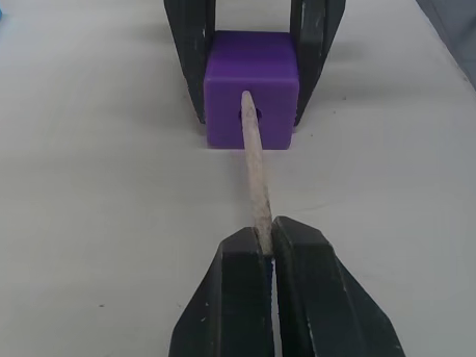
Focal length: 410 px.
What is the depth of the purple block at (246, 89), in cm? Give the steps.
Actual size ~ 2.9 cm
Edge pixels: (204, 89), (297, 91)
Size in pixels = sqrt((297 - 204)**2 + (91 - 89)**2) = 93 px
Distance = focal length * actual size / size in pixels = 410 * 2.9 / 93 = 12.8 cm
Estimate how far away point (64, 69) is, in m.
0.179
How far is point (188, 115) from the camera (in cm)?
15.6
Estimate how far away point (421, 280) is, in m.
0.111
